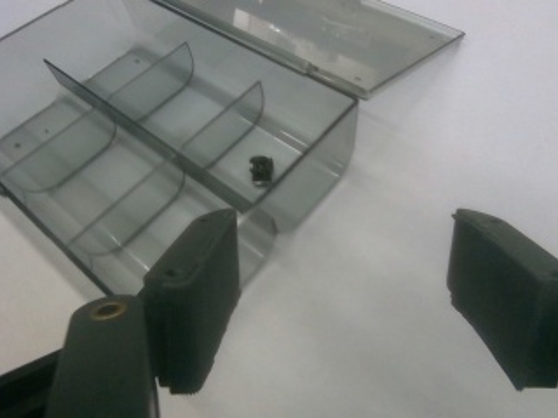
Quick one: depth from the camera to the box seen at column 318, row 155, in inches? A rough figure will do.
6 in
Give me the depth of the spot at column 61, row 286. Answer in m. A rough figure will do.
0.19 m
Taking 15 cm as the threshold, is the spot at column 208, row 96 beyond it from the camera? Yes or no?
yes
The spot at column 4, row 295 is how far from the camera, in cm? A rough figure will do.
19 cm
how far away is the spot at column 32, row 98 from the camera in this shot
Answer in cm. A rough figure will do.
24 cm
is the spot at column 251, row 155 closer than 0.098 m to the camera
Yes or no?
no
